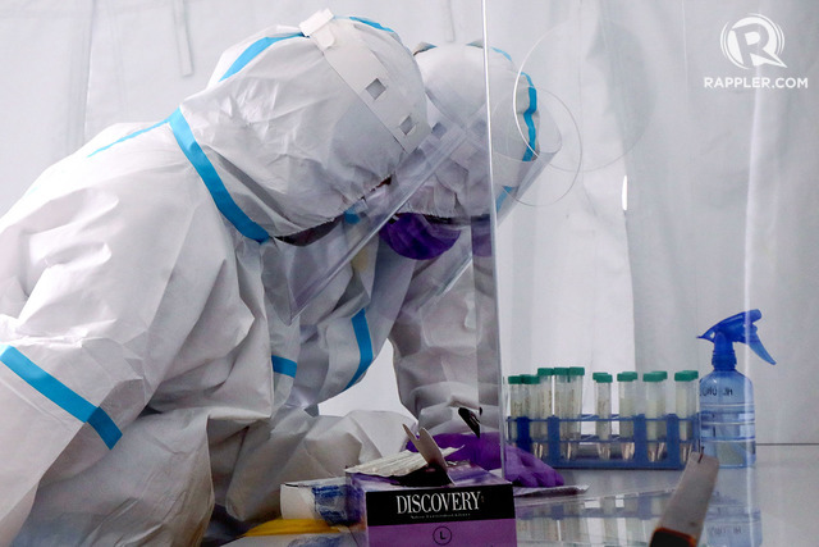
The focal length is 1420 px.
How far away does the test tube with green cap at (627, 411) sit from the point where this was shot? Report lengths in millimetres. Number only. 1660
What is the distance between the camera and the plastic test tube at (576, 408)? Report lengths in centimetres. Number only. 167.1
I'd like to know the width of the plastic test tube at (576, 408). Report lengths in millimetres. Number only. 15
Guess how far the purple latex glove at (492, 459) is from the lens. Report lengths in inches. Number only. 67.4
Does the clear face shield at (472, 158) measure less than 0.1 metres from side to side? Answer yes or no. no
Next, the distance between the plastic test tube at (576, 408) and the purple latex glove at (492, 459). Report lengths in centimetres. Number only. 12.4
